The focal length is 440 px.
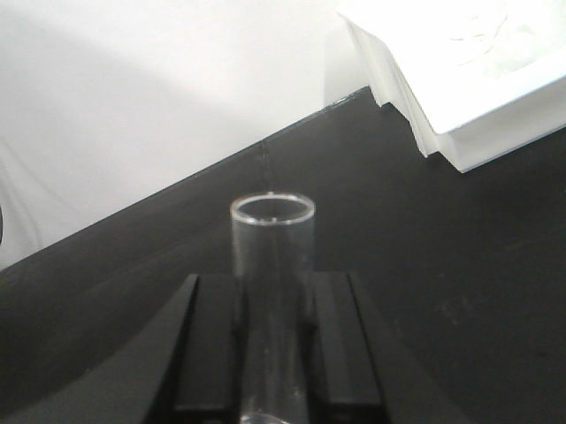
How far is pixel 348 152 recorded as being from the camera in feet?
1.497

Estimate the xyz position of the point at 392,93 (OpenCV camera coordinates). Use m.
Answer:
(0.123, -0.104, 0.450)

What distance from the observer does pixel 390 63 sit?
334mm

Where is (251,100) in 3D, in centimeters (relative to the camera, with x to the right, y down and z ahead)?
(-2.8, -12.2, 56.8)

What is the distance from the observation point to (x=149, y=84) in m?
0.548

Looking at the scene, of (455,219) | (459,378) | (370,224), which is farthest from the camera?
(370,224)

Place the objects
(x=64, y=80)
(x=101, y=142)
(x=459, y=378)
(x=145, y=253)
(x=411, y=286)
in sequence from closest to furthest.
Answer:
(x=459, y=378), (x=411, y=286), (x=145, y=253), (x=64, y=80), (x=101, y=142)

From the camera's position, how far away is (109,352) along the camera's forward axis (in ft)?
1.245

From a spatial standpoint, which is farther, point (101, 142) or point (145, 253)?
point (101, 142)

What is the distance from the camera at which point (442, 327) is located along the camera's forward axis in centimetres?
24.5

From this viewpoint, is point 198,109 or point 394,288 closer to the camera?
point 394,288

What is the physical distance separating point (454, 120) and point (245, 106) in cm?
32.6

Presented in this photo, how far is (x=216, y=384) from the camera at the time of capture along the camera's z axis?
0.078m

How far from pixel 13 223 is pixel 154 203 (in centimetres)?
20.8

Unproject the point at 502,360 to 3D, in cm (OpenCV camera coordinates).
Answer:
(11.3, 8.2, 21.5)

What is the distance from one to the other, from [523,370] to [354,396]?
17.5 centimetres

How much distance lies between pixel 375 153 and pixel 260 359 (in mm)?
354

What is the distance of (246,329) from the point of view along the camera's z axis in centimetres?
9.7

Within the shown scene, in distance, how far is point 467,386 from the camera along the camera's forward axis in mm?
214

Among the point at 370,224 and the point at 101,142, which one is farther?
the point at 101,142

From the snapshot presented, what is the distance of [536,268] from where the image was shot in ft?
0.805

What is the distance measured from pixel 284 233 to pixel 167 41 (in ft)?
1.590

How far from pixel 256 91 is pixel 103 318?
0.322 m
